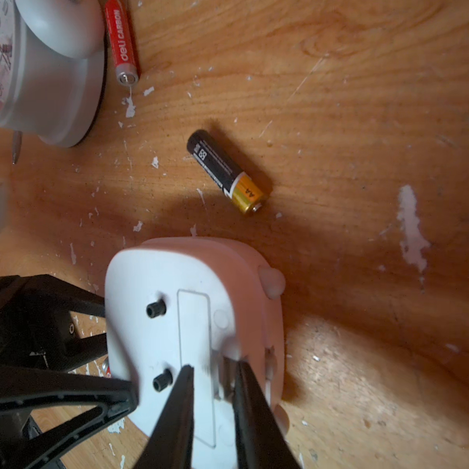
Q1. To center the round bell clock on the gripper's axis, what sideways and vertical motion is required? Tell me briefly.
A1. Go 4.6in to the left and 3.8in up.

Q2. How long is a straight line from the fingertips to the black-and-gold AA battery at pixel 225,172? Tell me briefly.
A2. Close to 3.2in.

Q3. For this frame, decide whether the end effector is aligned with the red battery at pixel 123,40 to within 2in. Return a boolean.
A3. false

Q4. Determine the lateral and vertical displacement of the end effector required to align it with the rectangular battery cover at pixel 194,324 in the gripper frame. Tell me briefly.
A4. Shift it 0.4in to the left and 0.4in up.

Q5. Along the approach vector, what's the offset from the TCP to the rectangular battery cover? Tell me briefly.
A5. The rectangular battery cover is 0.6in ahead.

